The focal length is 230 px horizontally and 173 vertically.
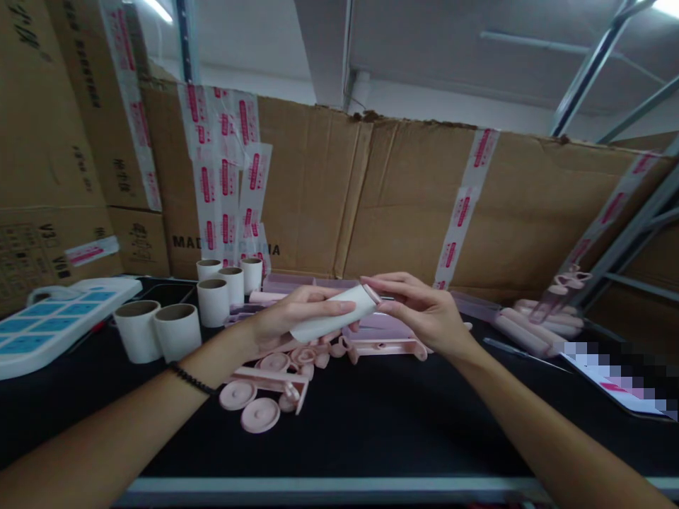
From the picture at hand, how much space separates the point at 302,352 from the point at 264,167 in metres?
0.43

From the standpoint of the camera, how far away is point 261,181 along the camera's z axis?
45.6 cm

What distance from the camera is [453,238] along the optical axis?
53.6 cm

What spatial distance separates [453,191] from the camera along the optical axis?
484mm

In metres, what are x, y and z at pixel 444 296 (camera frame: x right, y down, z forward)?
(0.112, 0.060, 0.242)

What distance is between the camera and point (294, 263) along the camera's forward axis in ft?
1.80

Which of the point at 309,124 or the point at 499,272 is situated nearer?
the point at 309,124

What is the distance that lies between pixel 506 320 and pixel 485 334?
59 millimetres

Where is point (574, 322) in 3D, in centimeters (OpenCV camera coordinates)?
(48.6, 18.7, 46.6)

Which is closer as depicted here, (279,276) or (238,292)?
(238,292)

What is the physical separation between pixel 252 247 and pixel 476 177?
1.688 feet

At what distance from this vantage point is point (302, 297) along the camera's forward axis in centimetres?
26.5

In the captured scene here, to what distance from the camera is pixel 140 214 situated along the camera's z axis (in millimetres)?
474

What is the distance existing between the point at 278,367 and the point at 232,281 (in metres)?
0.21

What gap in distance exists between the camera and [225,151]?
427mm

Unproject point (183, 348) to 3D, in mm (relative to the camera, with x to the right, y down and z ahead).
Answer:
(-197, 157, 292)

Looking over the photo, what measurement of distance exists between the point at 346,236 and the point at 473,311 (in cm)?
37.4

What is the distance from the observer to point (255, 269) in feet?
1.63

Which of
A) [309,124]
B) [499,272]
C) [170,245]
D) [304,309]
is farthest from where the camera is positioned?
[499,272]

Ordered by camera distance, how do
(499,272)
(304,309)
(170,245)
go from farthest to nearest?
(499,272) > (170,245) > (304,309)

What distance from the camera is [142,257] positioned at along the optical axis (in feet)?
1.71

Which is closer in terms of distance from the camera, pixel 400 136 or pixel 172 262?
pixel 400 136

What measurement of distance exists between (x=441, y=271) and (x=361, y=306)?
41.0 cm
